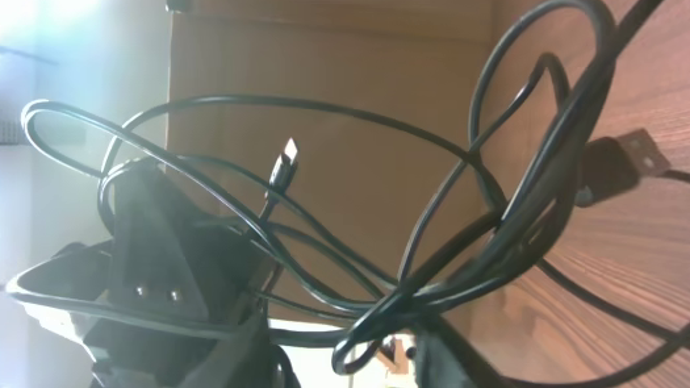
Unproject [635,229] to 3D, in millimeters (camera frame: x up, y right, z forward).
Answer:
(-35, 285, 414)

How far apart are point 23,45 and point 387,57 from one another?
227.1 centimetres

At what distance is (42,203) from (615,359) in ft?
9.19

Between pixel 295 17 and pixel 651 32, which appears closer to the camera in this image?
pixel 651 32

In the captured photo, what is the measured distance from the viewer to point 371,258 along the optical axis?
3.230 ft

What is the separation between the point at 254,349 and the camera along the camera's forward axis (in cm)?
7.7

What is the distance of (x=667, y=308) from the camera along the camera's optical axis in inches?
14.47

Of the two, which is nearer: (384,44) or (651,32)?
(651,32)

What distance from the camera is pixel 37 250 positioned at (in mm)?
2433

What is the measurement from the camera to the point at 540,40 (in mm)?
666

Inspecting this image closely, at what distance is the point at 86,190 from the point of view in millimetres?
2390

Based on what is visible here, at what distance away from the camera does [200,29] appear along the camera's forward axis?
979 millimetres

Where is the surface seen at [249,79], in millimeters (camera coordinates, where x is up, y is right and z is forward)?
(266, -222, 979)

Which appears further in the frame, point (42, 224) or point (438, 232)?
point (42, 224)

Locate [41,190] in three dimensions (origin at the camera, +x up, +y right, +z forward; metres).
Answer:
(0.024, -1.712, 2.401)

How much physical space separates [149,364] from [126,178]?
0.09m

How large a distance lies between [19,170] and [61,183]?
202 mm

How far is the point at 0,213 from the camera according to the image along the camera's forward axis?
2177 mm

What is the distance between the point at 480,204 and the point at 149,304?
2.722 ft

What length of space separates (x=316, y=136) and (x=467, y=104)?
0.35 meters

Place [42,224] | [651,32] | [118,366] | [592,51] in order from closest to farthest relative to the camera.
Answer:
[118,366] → [651,32] → [592,51] → [42,224]

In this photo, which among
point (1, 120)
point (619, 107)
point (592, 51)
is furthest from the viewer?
point (1, 120)

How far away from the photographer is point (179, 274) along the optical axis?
0.20m
